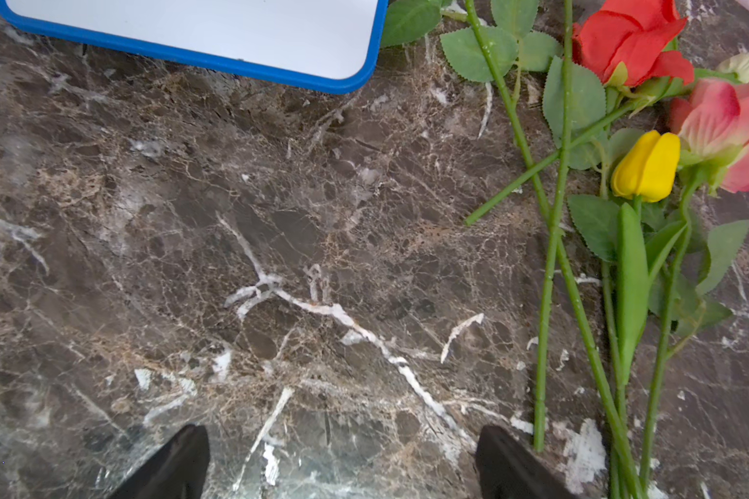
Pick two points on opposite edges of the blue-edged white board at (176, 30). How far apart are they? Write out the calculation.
Physical span ≈ 19.3 cm
Opposite edges: (24, 30), (381, 30)
Span in pixels = 381 − 24 = 357 px
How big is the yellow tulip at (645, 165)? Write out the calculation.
Physical span ≈ 4.4 cm
Opposite edges: (639, 195), (654, 130)
Span in pixels = √((654 − 639)² + (195 − 130)²) = 67 px
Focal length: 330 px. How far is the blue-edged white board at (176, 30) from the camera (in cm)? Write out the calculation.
Distance from the camera = focal length × physical span / span in pixels = 330 × 19.3 / 357 = 17.8 cm
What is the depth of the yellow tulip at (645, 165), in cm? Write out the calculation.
Distance from the camera = focal length × physical span / span in pixels = 330 × 4.4 / 67 = 21.7 cm
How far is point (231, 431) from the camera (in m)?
0.176
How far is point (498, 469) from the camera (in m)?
0.087
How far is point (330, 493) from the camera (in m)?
0.183
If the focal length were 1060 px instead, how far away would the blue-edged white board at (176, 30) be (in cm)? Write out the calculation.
Distance from the camera = focal length × physical span / span in pixels = 1060 × 19.3 / 357 = 57.3 cm
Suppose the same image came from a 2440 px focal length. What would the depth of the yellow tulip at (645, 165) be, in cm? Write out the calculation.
Distance from the camera = focal length × physical span / span in pixels = 2440 × 4.4 / 67 = 160.2 cm
